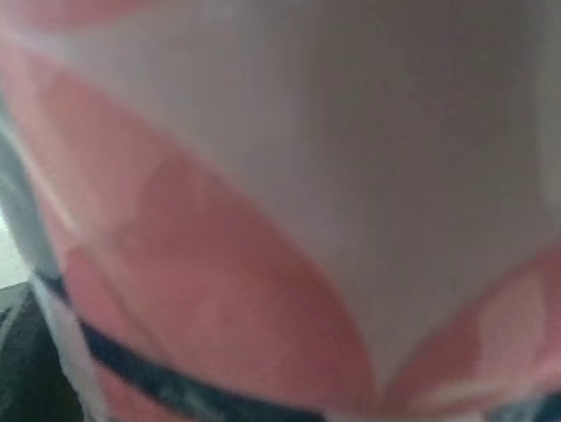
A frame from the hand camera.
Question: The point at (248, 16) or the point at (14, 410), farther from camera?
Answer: the point at (14, 410)

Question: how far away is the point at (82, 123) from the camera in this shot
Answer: 4.7 cm

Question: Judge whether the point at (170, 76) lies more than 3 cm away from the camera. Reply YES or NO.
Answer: YES

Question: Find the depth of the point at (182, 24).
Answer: 4.1 cm

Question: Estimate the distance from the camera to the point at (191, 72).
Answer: 4.3 cm

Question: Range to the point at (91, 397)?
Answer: 6.1 cm

